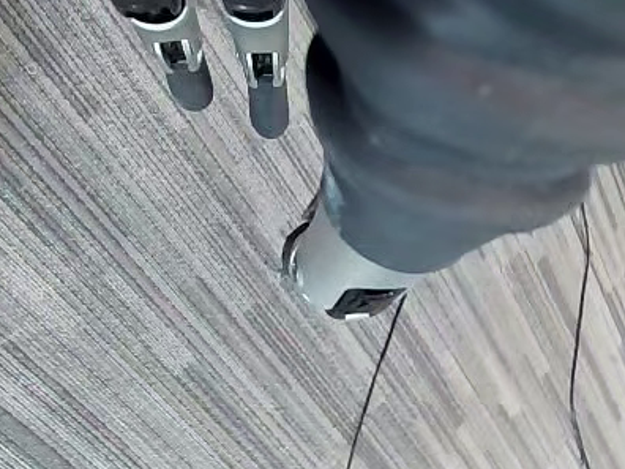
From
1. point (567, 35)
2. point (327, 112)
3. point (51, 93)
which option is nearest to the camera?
point (567, 35)

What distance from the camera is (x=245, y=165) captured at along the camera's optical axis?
0.59 m

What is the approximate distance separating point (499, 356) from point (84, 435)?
67.2 centimetres

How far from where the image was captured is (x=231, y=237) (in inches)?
23.83

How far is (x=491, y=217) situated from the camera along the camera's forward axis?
0.07m

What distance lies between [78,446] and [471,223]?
63.3 cm

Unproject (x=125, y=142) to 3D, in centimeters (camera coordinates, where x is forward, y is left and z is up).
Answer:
(52.5, 20.8, 10.2)

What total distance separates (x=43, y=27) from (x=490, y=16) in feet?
1.75

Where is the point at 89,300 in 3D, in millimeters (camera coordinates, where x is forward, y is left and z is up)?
(549, 252, -74)

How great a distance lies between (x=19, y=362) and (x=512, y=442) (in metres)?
0.85

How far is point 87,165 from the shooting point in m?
0.51

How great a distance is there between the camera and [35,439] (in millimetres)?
555

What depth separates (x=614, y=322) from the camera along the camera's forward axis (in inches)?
40.63

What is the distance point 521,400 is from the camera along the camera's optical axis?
0.93m

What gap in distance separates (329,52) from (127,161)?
512 millimetres

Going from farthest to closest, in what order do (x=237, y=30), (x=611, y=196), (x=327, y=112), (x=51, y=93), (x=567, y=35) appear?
(x=611, y=196) > (x=51, y=93) > (x=237, y=30) > (x=327, y=112) > (x=567, y=35)

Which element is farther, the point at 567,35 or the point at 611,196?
the point at 611,196

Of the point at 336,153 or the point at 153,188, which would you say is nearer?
the point at 336,153

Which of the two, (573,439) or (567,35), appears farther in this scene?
(573,439)

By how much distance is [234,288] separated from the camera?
2.037 ft

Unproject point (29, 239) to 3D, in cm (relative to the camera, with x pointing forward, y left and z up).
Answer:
(50.8, 29.8, -0.4)

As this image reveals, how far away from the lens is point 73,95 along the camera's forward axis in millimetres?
489

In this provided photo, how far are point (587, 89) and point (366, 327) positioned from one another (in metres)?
0.70
